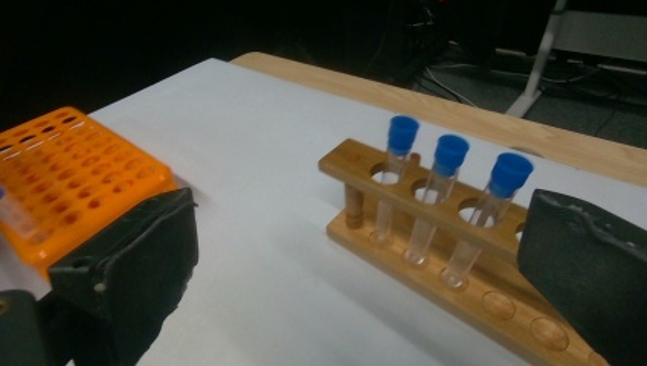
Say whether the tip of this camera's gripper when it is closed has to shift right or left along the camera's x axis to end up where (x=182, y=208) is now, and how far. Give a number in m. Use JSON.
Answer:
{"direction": "left", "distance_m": 0.041}

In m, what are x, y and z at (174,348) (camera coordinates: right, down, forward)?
(-0.103, 0.115, 0.228)

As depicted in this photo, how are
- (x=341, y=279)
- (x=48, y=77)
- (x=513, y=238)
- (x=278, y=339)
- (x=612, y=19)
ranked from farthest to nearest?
(x=612, y=19) → (x=48, y=77) → (x=341, y=279) → (x=278, y=339) → (x=513, y=238)

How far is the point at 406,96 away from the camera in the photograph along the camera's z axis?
49.3 centimetres

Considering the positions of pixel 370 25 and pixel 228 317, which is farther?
pixel 370 25

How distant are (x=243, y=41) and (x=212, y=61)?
3.222 feet

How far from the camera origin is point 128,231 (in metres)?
0.061

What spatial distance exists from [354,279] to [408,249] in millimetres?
48

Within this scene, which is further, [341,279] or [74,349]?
[341,279]

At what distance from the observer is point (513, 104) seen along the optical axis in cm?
149.8

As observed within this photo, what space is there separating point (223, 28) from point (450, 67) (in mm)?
1264

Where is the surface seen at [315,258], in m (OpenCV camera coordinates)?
(-0.006, 0.063, 0.273)

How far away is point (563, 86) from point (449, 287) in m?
1.838

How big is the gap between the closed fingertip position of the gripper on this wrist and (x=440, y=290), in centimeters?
15.1

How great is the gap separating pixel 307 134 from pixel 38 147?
0.954ft

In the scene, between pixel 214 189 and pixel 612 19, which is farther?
pixel 612 19

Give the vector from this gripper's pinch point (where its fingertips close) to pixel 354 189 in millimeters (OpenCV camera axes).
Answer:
(14, -1, 129)

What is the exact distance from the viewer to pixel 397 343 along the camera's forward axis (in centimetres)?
21.7

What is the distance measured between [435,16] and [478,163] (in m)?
1.767

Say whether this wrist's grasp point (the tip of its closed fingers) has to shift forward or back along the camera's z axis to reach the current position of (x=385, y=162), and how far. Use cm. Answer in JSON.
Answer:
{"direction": "forward", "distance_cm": 11.1}

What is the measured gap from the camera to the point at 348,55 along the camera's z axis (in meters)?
1.591

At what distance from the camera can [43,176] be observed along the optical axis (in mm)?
312

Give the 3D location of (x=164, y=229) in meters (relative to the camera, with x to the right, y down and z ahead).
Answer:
(-0.032, 0.010, 0.067)

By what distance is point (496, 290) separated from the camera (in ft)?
0.727

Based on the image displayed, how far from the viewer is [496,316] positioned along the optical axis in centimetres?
20.9

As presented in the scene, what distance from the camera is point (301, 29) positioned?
159.3 cm

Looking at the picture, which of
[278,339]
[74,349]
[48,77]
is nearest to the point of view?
[74,349]
